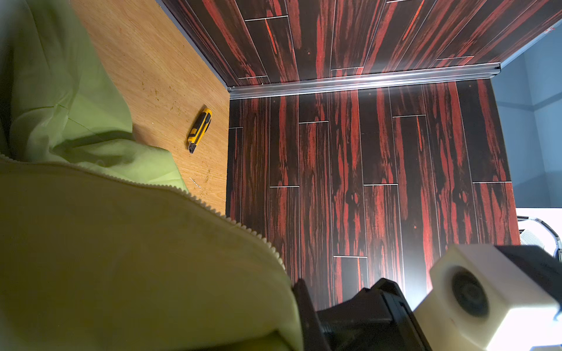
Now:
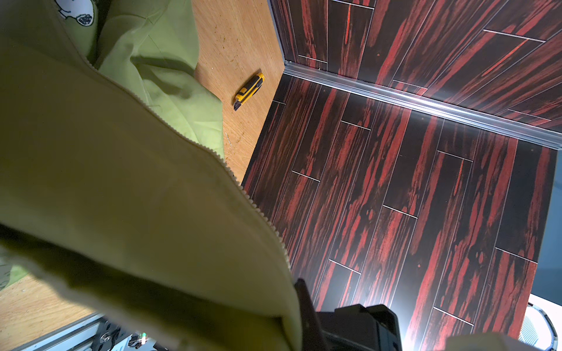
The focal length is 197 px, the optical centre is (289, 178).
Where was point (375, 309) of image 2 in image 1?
moved
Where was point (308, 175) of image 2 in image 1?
[286, 184]
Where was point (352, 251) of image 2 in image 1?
[352, 240]
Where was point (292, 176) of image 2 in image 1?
[271, 191]
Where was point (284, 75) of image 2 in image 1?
[231, 101]
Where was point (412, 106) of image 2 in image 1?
[357, 86]
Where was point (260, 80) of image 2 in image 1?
[207, 115]
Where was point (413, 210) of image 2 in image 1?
[392, 178]
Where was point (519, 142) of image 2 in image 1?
[457, 83]
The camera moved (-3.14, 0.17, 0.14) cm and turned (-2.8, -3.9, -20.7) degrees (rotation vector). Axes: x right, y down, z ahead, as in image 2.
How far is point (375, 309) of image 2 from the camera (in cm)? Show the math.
Match in image 1: it moved, so can't triangulate
Estimated depth: about 14.9 cm
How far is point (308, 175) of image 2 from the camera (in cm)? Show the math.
Match in image 1: (286, 184)
Lens distortion: small
With the camera's turn undone = (286, 184) rotated by (2.8, 3.9, 20.7) degrees = (299, 176)
Parallax in x = 299 - 308 = -9 px, too small to triangulate
Estimated depth: about 72.2 cm
